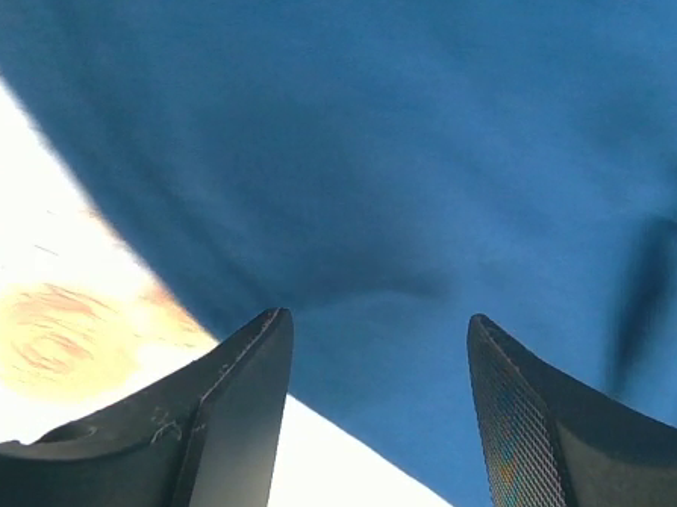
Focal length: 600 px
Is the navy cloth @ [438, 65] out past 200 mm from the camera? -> No
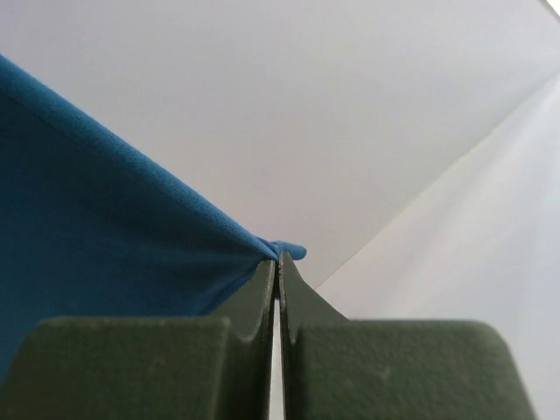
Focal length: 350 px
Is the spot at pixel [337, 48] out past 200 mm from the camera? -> Yes
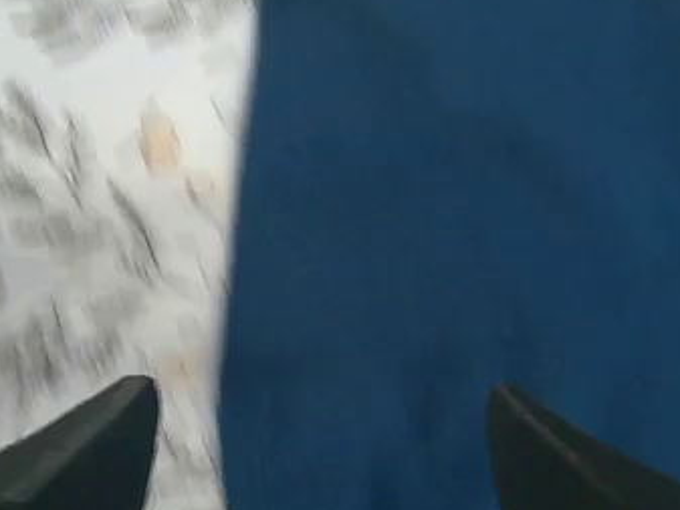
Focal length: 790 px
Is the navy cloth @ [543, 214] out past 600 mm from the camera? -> No
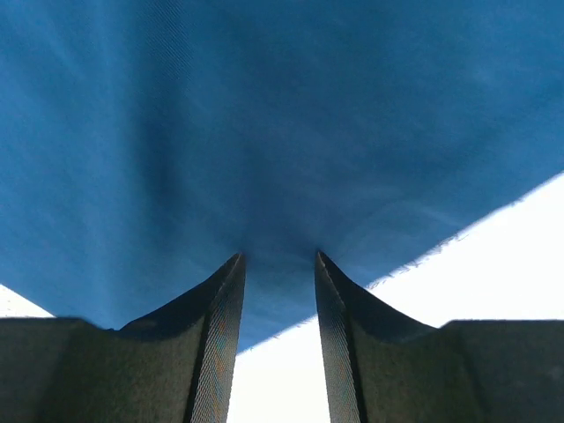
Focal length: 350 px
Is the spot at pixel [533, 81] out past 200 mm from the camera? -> No
